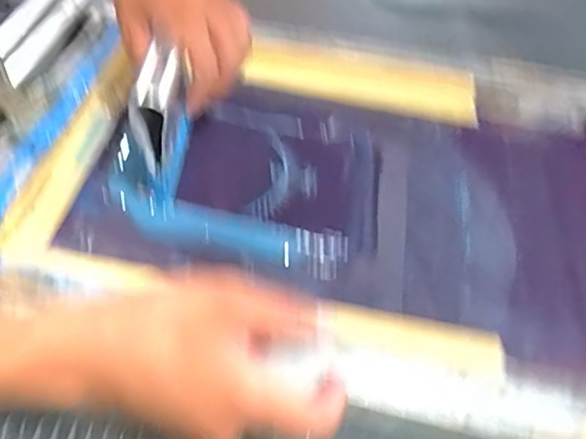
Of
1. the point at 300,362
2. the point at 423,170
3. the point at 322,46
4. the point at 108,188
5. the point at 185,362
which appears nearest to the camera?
the point at 185,362

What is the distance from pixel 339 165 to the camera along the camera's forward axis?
50.7 centimetres

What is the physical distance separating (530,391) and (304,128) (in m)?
0.297

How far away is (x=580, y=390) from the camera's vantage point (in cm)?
35.0

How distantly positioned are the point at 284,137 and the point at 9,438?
345mm

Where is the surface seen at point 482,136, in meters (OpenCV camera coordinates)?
(0.185, -0.080, 0.577)

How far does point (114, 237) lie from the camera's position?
40.9 centimetres

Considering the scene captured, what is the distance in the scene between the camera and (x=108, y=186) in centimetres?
45.1

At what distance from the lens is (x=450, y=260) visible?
449 millimetres

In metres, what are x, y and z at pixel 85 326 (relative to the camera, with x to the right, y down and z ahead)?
(-0.101, 0.052, 0.251)

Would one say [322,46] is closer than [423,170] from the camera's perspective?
No

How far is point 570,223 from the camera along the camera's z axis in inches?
20.02

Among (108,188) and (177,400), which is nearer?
(177,400)

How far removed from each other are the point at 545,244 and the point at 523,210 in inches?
1.57

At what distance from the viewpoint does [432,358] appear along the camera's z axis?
354 millimetres

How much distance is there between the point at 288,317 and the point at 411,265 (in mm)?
186

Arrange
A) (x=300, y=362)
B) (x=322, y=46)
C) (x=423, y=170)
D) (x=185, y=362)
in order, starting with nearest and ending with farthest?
(x=185, y=362)
(x=300, y=362)
(x=423, y=170)
(x=322, y=46)

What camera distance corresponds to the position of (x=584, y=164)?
1.839 feet

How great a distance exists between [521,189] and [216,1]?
31.7 centimetres

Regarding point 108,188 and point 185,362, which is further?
point 108,188

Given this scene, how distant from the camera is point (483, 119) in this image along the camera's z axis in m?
0.599

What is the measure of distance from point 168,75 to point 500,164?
12.87 inches

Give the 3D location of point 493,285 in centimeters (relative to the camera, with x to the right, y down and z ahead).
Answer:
(15.2, 5.2, 43.8)
